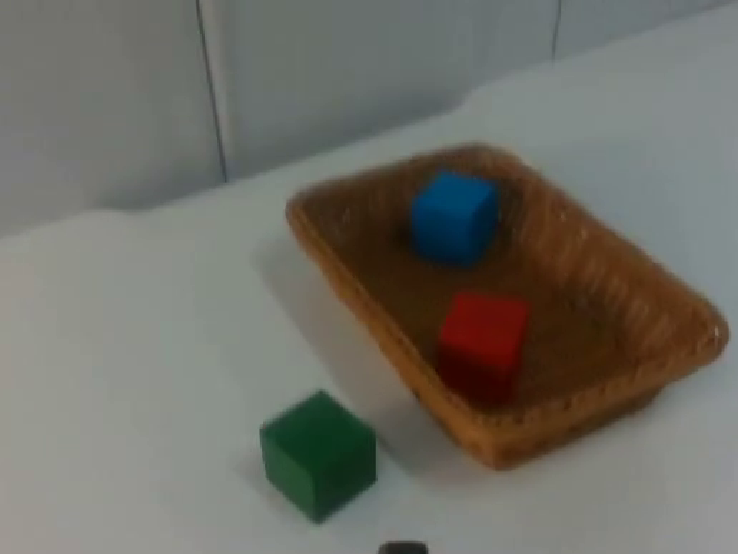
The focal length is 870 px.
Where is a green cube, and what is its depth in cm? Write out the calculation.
Pixel: (315, 453)
Edge pixels: (275, 486), (362, 421)
Size in pixels = √((362 − 275)² + (486 − 421)²) = 109 px
Real size ≈ 6.8 cm
Distance = focal length × real size / size in pixels = 870 × 6.8 / 109 = 54.3 cm
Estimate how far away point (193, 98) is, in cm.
76.5
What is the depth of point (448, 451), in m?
0.558
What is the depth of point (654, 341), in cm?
59.1
